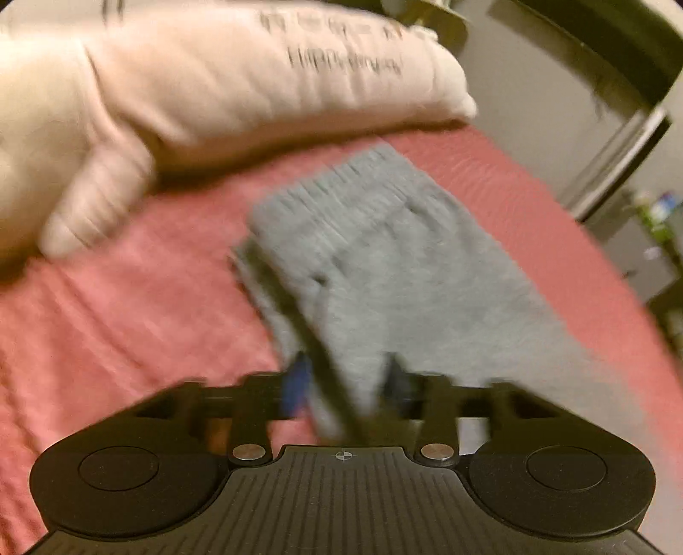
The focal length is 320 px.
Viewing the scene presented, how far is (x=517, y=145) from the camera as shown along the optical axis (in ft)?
4.785

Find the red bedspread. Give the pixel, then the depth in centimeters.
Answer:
[107, 308], 15.2 centimeters

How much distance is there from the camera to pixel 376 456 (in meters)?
0.062

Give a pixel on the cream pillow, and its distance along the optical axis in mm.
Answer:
(239, 81), 168 mm

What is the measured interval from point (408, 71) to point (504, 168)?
0.776 feet

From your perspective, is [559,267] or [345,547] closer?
[345,547]

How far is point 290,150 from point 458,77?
0.801ft

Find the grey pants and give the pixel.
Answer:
[384,273]

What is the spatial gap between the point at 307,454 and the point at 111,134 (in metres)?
0.202

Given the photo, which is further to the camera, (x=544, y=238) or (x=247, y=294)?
(x=544, y=238)

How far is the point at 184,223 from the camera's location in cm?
19.7

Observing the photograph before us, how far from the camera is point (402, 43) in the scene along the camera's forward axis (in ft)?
0.828

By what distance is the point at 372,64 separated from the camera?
0.233m

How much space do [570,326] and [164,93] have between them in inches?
16.44

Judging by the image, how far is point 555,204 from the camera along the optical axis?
0.439 meters

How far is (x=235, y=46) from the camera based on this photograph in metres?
0.155

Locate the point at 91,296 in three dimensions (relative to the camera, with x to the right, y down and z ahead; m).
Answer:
(-0.160, 0.007, 0.151)

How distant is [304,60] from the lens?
191 millimetres

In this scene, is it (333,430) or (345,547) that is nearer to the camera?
(345,547)

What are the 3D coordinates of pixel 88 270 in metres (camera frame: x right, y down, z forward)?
(-0.169, -0.010, 0.157)
